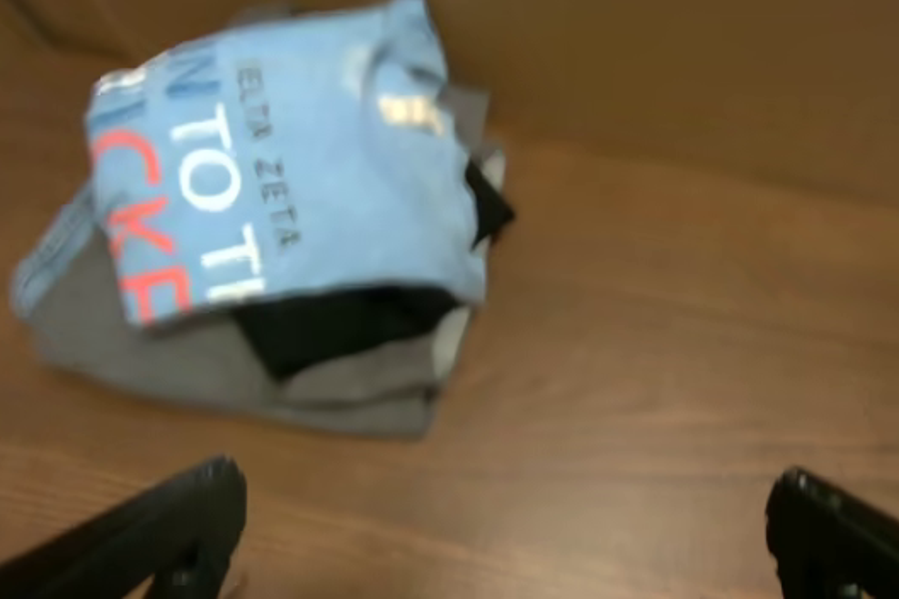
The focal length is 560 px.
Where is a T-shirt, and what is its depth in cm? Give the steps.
Pixel: (288, 148)
Edge pixels: (95, 198), (461, 146)
Size in pixels = √((461 − 95)² + (198 − 146)²) = 370 px
Actual size ≈ 22.8 cm
Depth = focal length × actual size ÷ size in pixels = 560 × 22.8 ÷ 370 = 34.5 cm
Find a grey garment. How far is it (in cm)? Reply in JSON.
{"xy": [356, 395], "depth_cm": 34.8}
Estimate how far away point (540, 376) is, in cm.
41.8
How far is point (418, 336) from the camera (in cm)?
36.1
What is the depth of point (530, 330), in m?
0.437
